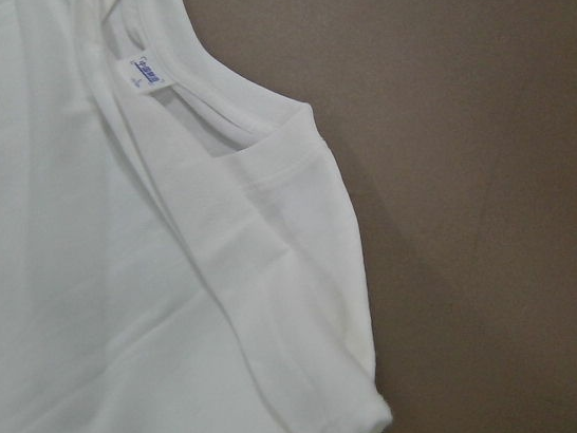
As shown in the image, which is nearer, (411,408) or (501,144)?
(411,408)

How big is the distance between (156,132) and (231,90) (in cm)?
4.7

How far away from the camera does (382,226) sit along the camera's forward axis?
0.242m

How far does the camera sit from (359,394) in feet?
0.544

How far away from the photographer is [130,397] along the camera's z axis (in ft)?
0.758

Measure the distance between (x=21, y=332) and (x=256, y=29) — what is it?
0.689 ft

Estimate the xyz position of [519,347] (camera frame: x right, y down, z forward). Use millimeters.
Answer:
(103, 59, 216)

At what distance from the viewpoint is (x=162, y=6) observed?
30.2 cm

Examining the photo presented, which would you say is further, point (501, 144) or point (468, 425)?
point (501, 144)

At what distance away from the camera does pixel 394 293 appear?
231 mm

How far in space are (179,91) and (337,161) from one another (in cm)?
9.8

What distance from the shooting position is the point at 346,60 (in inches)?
10.81

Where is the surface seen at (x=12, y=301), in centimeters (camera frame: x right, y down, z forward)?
(-14.4, 4.4, 25.5)

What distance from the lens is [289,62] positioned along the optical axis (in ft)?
0.915

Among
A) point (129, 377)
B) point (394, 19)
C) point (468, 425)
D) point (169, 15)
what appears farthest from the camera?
point (169, 15)

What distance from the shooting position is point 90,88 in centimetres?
28.4

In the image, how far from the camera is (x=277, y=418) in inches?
8.22

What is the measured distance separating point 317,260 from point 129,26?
18.8cm

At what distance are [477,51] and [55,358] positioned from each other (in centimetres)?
27.1

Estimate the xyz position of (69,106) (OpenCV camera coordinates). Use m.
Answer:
(-0.128, -0.065, 0.288)

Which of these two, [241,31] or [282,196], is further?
[241,31]

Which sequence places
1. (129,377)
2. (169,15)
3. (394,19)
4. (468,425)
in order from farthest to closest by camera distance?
(169,15) → (394,19) → (129,377) → (468,425)

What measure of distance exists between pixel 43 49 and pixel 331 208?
210mm
